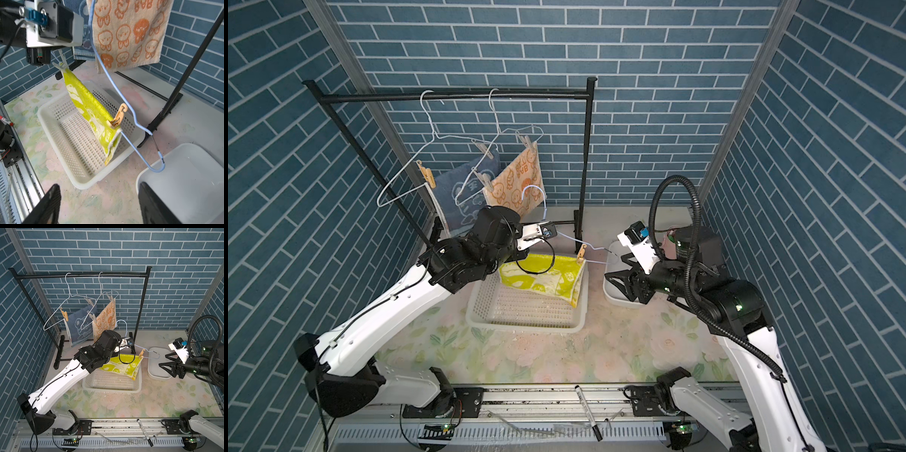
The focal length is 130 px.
The approach depth from the fingertips to the tan clothespin near 117,116 is about 17.4 centimeters.
To be in line with the white tub near 190,180, the fingertips should slide 29.6 centimeters to the right.
The side-to-side move that centers the gripper on the tan clothespin near 117,116 is 4.4 centimeters to the right.
